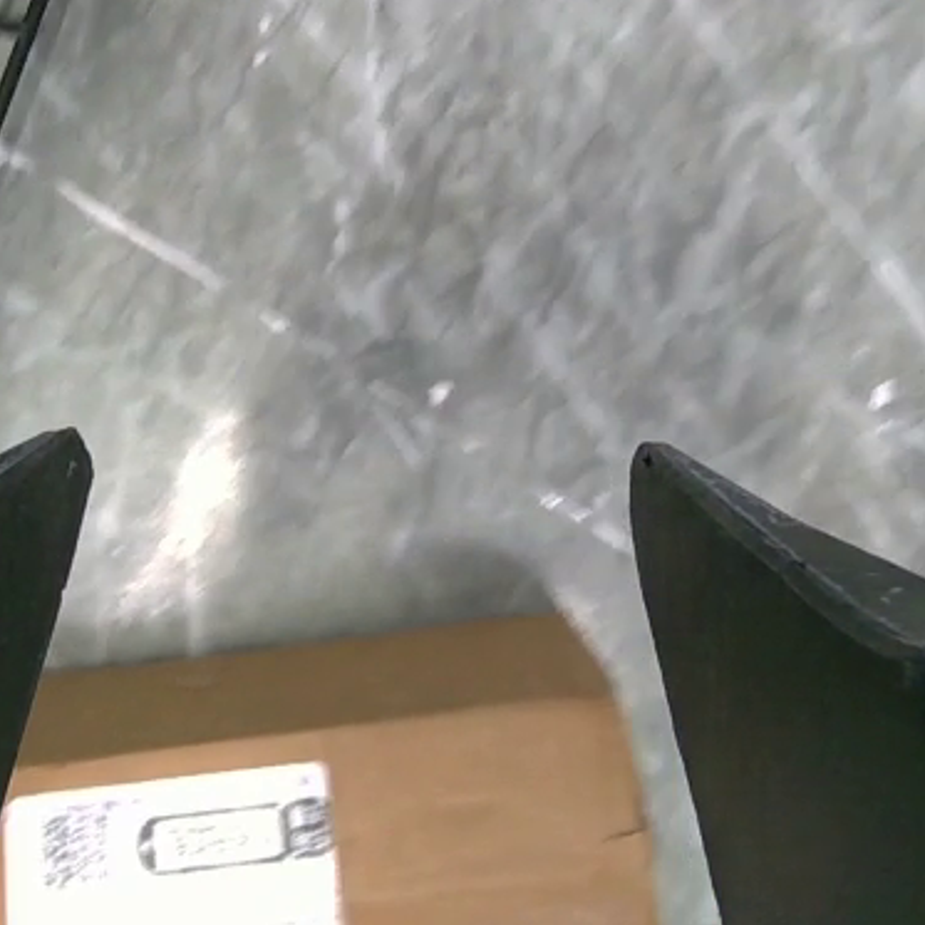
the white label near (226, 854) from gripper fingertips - 5 inches
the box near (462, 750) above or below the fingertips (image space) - below
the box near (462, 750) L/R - right
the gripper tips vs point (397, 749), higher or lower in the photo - higher
